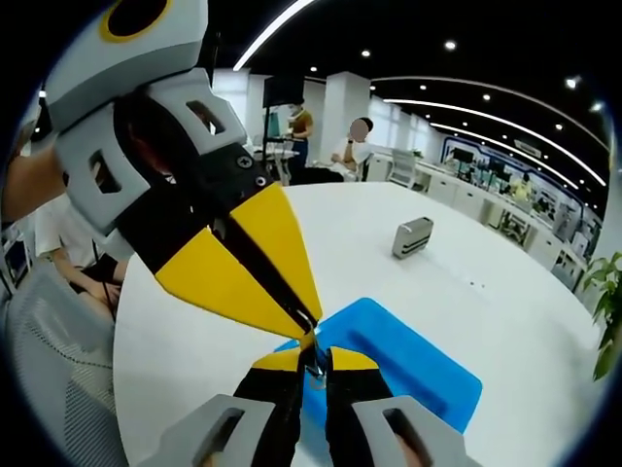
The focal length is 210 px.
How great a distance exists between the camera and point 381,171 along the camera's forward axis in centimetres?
281.2

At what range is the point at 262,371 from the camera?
0.240ft

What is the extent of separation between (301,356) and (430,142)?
6817 mm

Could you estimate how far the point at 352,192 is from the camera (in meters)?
0.768

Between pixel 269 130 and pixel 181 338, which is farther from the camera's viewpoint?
pixel 269 130

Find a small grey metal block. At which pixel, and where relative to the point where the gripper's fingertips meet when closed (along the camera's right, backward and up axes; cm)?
[413, 236], offset (18.8, -24.0, 8.1)

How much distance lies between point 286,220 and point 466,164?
507.5 cm

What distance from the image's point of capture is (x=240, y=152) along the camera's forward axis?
0.213 feet

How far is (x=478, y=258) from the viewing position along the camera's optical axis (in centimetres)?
41.6

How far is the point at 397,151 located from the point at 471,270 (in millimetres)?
2657

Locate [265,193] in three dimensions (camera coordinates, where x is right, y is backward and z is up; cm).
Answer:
(-1.6, -6.5, 1.8)

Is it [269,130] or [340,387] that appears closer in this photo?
[340,387]

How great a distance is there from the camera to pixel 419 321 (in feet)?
0.816

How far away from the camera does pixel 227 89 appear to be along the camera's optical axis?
286.4 cm

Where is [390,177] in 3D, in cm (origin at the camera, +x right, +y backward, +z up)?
(108.1, -267.2, 98.7)

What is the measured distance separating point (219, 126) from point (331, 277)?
11.18 inches

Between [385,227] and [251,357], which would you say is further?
[385,227]

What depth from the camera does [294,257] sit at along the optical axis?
6.6 cm
